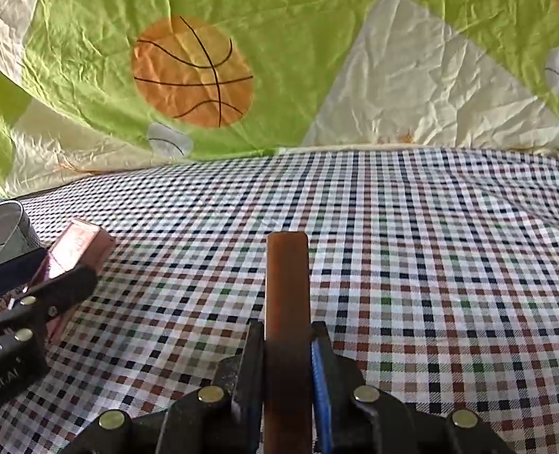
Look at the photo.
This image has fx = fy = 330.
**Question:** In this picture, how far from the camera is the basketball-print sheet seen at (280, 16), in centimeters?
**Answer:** 31.2

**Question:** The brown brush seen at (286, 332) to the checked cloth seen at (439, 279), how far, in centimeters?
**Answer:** 14.7

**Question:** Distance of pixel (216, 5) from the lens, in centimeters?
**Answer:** 30.6

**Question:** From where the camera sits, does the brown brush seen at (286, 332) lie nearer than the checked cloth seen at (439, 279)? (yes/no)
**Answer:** Yes

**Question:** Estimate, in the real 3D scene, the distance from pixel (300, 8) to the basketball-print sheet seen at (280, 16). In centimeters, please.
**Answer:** 2.5

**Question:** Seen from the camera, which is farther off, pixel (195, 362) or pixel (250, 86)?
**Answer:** pixel (250, 86)

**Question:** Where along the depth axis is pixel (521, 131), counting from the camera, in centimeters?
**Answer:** 32.6

